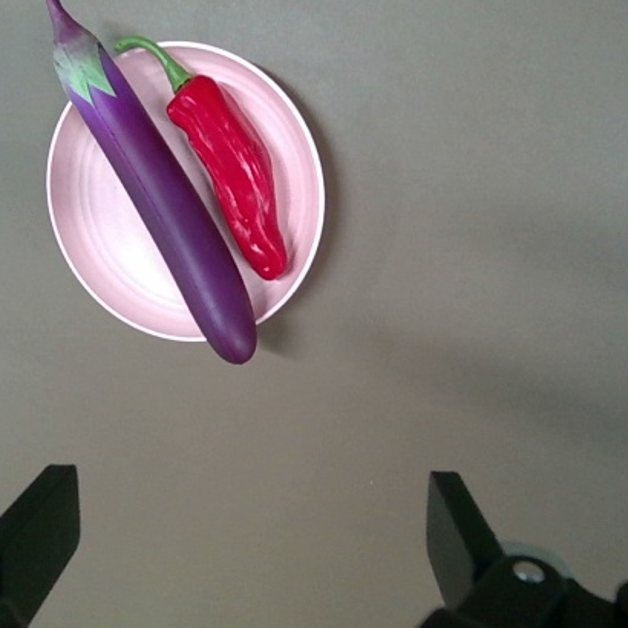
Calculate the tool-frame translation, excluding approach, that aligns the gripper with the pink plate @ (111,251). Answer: Left by 12.2 centimetres / up by 5.9 centimetres.
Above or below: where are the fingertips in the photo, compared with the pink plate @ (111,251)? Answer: Below.
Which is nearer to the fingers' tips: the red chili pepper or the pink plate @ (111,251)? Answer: The red chili pepper.
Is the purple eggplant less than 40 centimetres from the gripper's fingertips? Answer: Yep.
